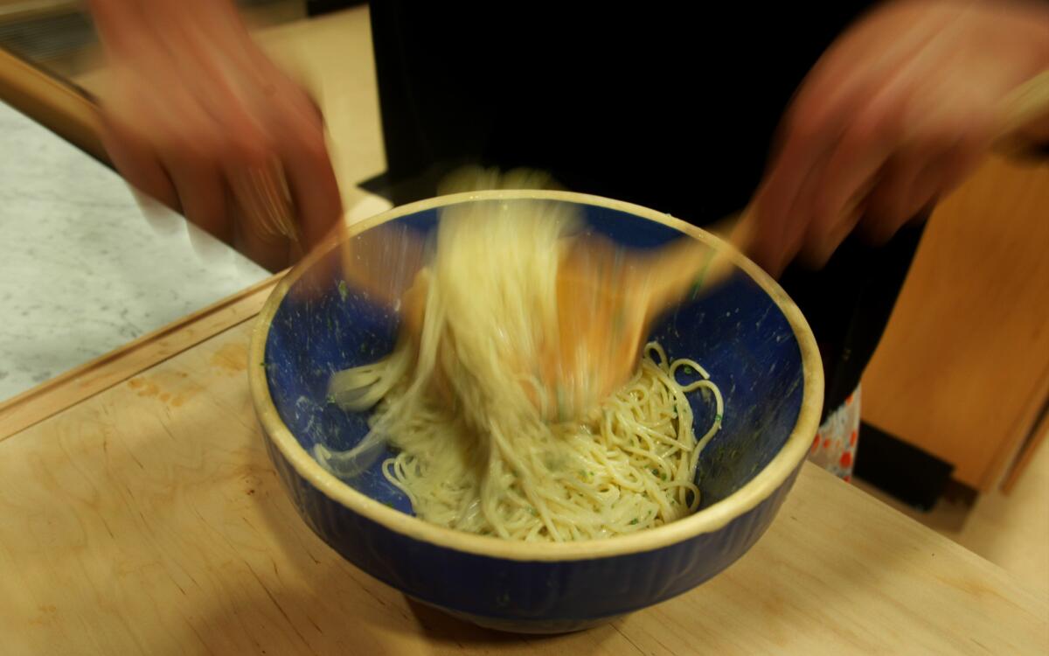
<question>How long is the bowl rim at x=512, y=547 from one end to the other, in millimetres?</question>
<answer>The true length of the bowl rim at x=512, y=547, not its pixel size, is 294 millimetres.</answer>
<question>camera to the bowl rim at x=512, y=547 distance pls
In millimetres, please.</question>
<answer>From the viewpoint of this photo, the bowl rim at x=512, y=547 is 468 millimetres away.</answer>
